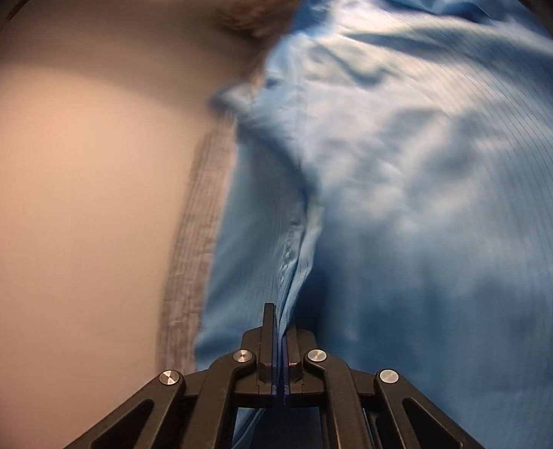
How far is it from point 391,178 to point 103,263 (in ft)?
1.315

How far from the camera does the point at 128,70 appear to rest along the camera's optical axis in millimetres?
394

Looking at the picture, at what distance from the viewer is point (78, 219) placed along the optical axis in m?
0.282

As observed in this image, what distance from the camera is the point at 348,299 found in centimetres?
12.0

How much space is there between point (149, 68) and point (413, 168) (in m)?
0.644

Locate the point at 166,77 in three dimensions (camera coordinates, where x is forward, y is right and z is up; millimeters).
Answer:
(476, -283, 396)

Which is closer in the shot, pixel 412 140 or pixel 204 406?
pixel 204 406

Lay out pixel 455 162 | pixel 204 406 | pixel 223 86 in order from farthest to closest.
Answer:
pixel 223 86, pixel 455 162, pixel 204 406

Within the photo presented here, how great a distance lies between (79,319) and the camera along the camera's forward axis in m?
0.240

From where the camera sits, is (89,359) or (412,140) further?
(89,359)

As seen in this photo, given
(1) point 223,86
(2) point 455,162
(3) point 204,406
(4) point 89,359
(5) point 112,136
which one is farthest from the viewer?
(1) point 223,86

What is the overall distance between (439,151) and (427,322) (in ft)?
0.343

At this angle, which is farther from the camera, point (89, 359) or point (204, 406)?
point (89, 359)

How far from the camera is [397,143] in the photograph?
5.55 inches

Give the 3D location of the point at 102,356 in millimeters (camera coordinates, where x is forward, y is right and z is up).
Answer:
(248, -278, -202)

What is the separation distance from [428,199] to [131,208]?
425 millimetres

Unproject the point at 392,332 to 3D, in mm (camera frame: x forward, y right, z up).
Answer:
(102, 62, -56)

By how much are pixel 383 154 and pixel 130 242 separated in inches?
15.26

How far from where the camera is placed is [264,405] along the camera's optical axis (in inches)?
2.37

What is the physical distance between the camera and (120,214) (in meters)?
0.341

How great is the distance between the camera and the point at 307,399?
0.196 ft

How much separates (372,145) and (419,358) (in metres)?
0.138

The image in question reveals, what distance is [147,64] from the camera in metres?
0.438
